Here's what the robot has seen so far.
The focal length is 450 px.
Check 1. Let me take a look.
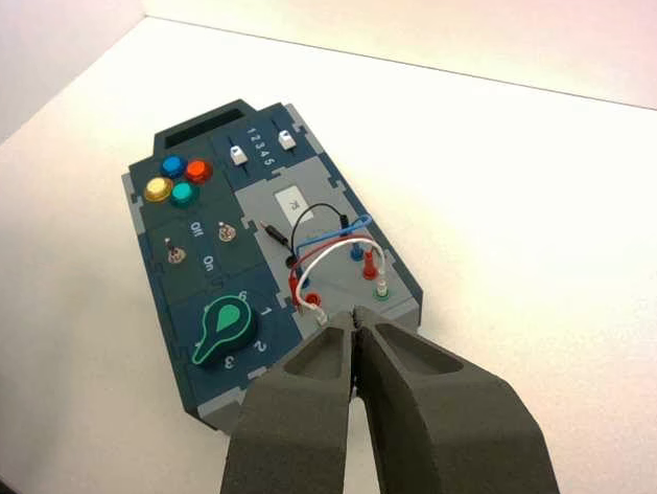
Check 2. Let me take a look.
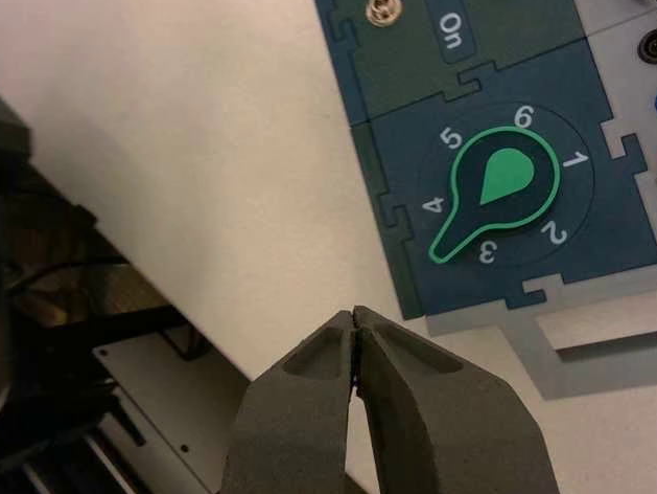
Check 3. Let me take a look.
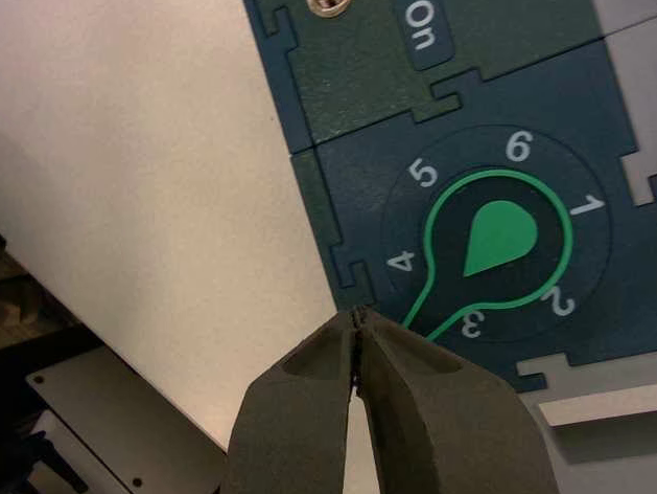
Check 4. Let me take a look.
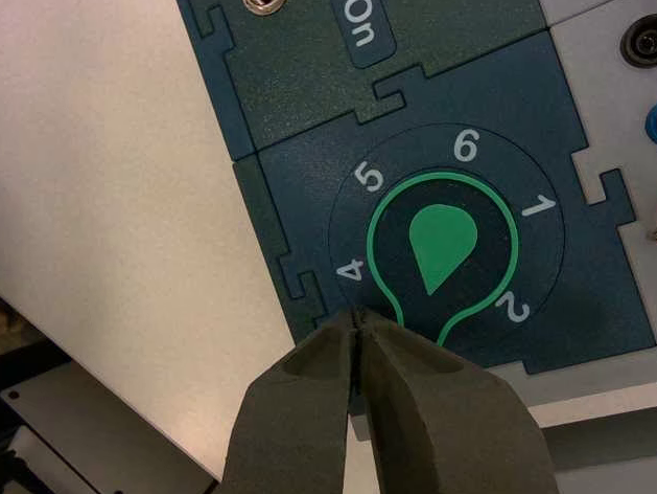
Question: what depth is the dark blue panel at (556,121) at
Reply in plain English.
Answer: 0.133 m or so.

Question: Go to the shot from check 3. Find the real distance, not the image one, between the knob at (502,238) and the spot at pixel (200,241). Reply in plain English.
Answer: I get 0.199 m.

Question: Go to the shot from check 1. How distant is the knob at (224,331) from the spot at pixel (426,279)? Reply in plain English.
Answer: The distance is about 0.219 m.

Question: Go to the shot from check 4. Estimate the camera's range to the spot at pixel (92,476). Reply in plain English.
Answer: The camera is 0.413 m from the spot at pixel (92,476).

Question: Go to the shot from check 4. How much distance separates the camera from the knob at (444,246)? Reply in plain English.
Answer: Its depth is about 0.137 m.

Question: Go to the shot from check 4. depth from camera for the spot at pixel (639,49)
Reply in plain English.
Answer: Around 0.125 m.

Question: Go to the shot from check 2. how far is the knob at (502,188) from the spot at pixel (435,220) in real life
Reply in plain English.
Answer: Approximately 0.037 m.

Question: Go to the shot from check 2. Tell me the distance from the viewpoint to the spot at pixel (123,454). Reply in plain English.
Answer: It's roughly 0.397 m from the lens.

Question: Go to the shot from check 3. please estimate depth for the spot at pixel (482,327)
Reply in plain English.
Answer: That's 0.155 m.

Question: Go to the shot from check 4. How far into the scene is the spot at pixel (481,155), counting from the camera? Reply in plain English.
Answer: Somewhere near 0.139 m.

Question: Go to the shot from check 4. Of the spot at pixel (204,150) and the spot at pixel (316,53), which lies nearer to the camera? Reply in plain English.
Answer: Closer: the spot at pixel (316,53)

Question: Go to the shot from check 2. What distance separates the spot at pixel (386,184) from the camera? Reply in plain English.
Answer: That's 0.217 m.

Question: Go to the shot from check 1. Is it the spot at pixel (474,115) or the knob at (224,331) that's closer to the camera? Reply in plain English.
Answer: Going with the knob at (224,331).

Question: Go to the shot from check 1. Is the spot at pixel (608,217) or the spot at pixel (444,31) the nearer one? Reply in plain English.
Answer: Pretty sure it's the spot at pixel (608,217).

